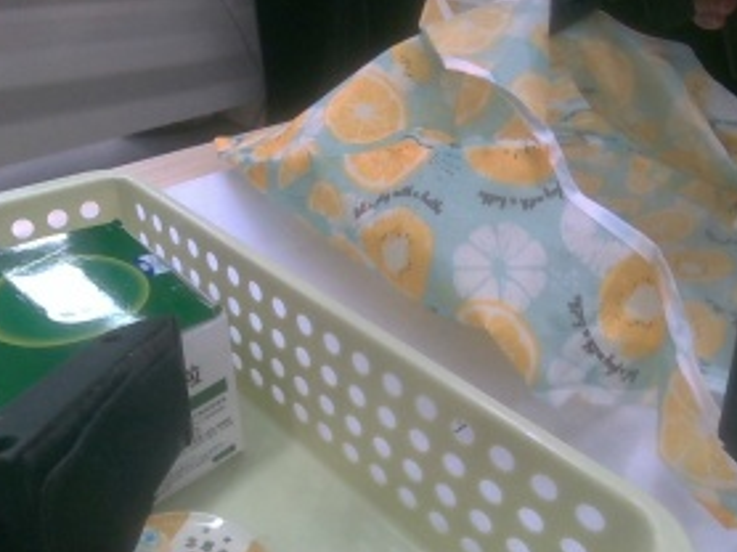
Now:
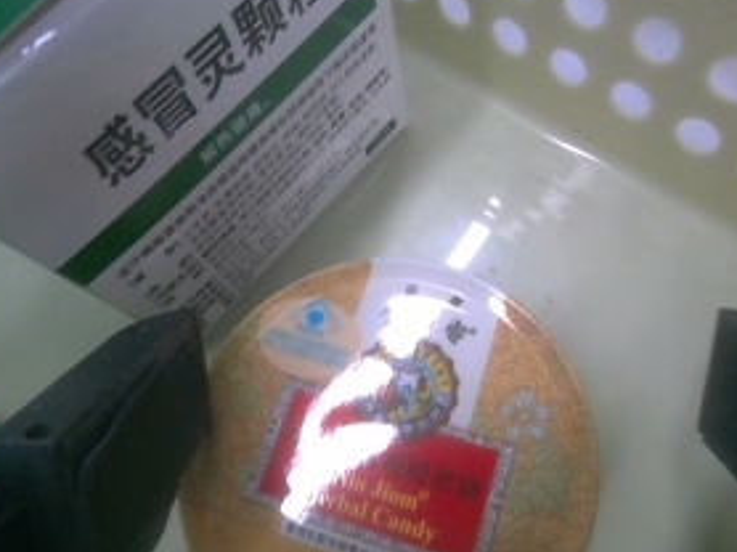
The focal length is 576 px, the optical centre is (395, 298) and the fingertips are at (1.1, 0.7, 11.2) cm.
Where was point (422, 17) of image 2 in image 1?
[264, 395]
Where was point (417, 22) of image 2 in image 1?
[262, 397]
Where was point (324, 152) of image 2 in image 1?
[185, 455]
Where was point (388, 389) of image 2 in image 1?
out of view
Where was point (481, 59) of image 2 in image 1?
[290, 421]
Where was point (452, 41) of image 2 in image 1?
[277, 409]
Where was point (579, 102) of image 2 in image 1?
[331, 450]
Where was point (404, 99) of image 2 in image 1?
[242, 435]
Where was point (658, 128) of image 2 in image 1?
[363, 469]
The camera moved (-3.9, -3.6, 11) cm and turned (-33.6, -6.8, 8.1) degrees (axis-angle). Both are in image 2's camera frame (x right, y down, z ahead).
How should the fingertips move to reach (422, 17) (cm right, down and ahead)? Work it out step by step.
Same point in image 1: (264, 395)
Lens distortion: small
Without the rotation = (264, 395) rotated by (33.6, 6.8, -8.1) degrees = (320, 58)
Disparity in x = 320 − 422 = -102 px
Pixels from centre = 320 − 395 = -75 px
Depth = (focal length × move right − pixels from centre × move ahead) / disparity = (576 × (-3.9) − (-75) × 11) / (-102) = (-2246.4 − (-825)) / (-102) = -1421.4 / (-102) = 13.9 cm
Right of the camera = (x − centre x) × depth / focal length = (422 − 395) × 13.9 / 576 = 0.7 cm
Down from the camera = (y − centre y) × depth / focal length = (17 − 298) × 13.9 / 576 = -6.8 cm
From the fingertips = (right, down, depth) − fingertips = (0.7, -6.8, 13.9) − (1.1, 0.7, 11.2) = (-0.4, -7.5, 2.7) cm
Between the fingers? no
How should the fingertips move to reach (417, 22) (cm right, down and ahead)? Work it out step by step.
Same point in image 1: (262, 397)
Lens distortion: small
Without the rotation = (262, 397) rotated by (33.6, 6.8, -8.1) degrees = (318, 60)
Disparity in x = 318 − 417 = -99 px
Pixels from centre = 318 − 395 = -77 px
Depth = (focal length × move right − pixels from centre × move ahead) / disparity = (576 × (-3.9) − (-77) × 11) / (-99) = (-2246.4 − (-847)) / (-99) = -1399.4 / (-99) = 14.1 cm
Right of the camera = (x − centre x) × depth / focal length = (417 − 395) × 14.1 / 576 = 0.5 cm
Down from the camera = (y − centre y) × depth / focal length = (22 − 298) × 14.1 / 576 = -6.8 cm
From the fingertips = (right, down, depth) − fingertips = (0.5, -6.8, 14.1) − (1.1, 0.7, 11.2) = (-0.6, -7.5, 2.9) cm
Between the fingers? no
